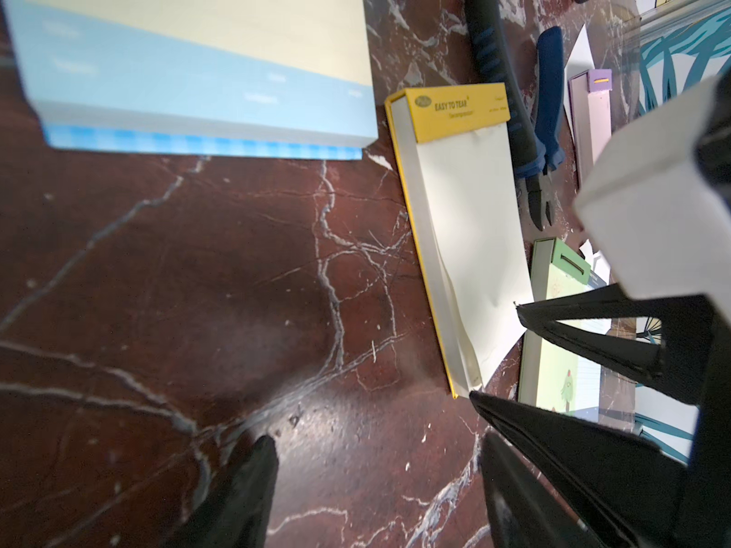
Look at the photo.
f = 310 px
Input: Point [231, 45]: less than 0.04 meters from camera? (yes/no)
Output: no
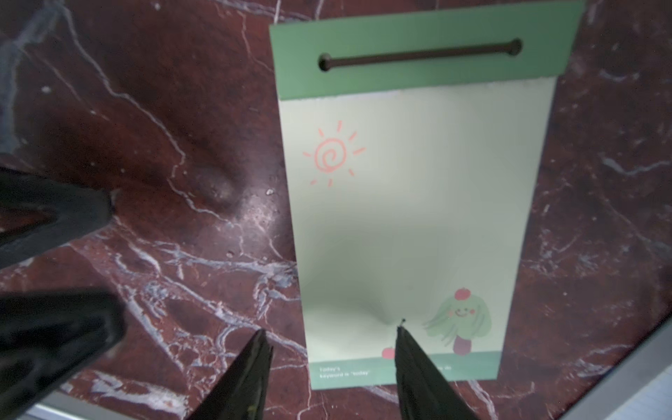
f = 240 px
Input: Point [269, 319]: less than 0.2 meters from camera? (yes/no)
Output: yes
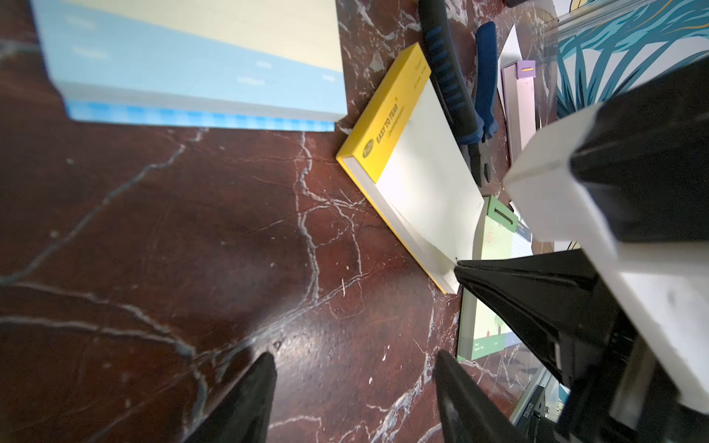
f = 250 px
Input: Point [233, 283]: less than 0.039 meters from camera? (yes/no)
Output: no
